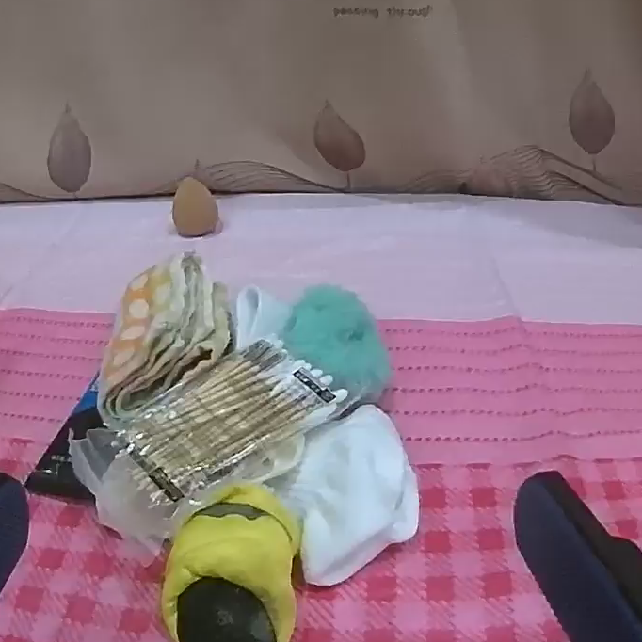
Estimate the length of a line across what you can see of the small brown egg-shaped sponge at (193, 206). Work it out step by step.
True size ≈ 5.6 cm
Edges: (186, 177), (201, 236)
Size in pixels = √((201 − 186)² + (236 − 177)²) = 61 px
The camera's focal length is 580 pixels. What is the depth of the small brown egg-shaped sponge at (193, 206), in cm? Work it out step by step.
Distance from the camera = focal length × true size / size in pixels = 580 × 5.6 / 61 = 53.2 cm
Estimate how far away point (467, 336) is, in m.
0.379
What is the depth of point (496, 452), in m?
0.291
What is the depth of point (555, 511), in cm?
8.8
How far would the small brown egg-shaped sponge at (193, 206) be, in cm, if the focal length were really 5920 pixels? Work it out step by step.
Distance from the camera = focal length × true size / size in pixels = 5920 × 5.6 / 61 = 543.5 cm
